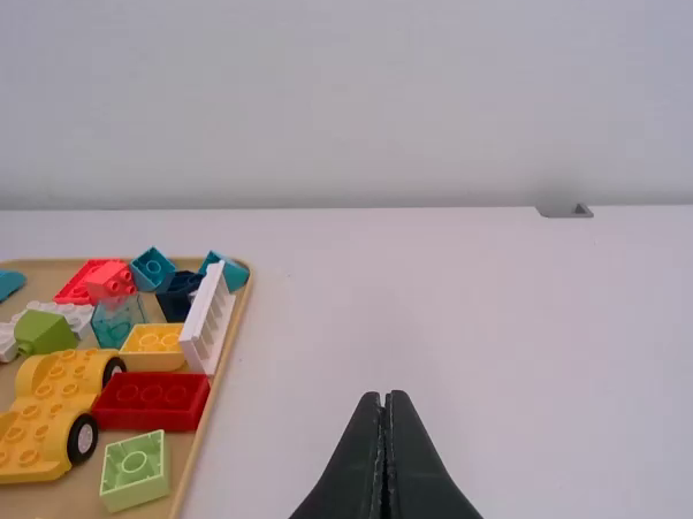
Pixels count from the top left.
Along the approach direction, how far must the gripper still advance to reach the red block?

147 mm

Along the approach direction, how far must the gripper still advance to reach the yellow car?

139 mm

I need to line up with the red block. How far sideways?

left 146 mm

